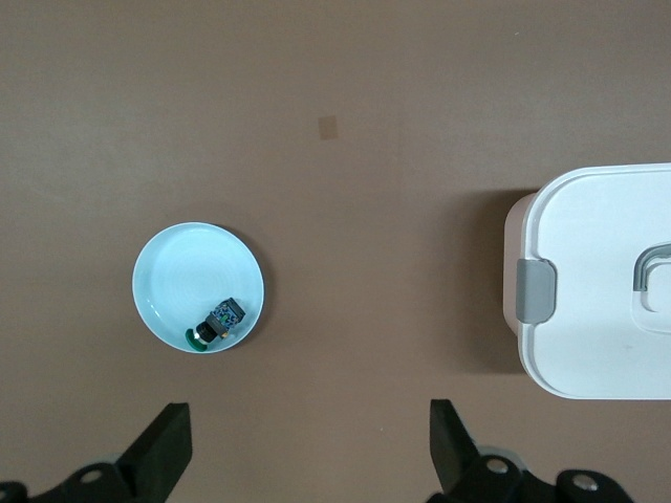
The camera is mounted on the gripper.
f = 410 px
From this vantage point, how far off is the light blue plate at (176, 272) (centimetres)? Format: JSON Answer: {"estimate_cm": 57.2}
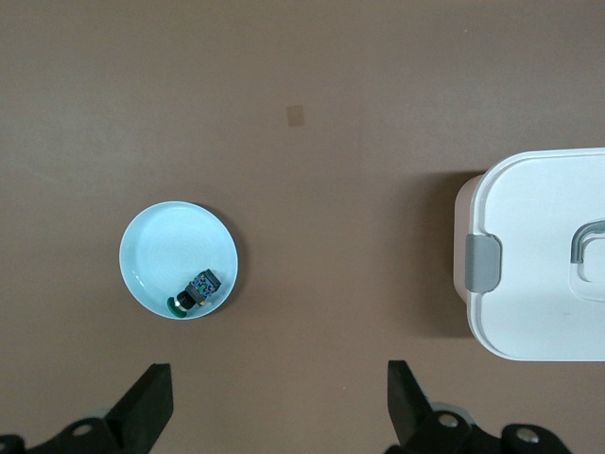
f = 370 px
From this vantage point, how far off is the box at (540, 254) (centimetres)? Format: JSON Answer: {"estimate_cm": 39.3}
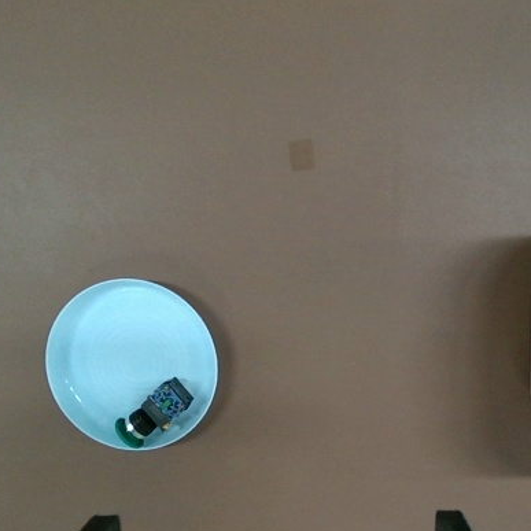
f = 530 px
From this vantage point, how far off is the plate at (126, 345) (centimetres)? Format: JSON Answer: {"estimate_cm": 57.1}
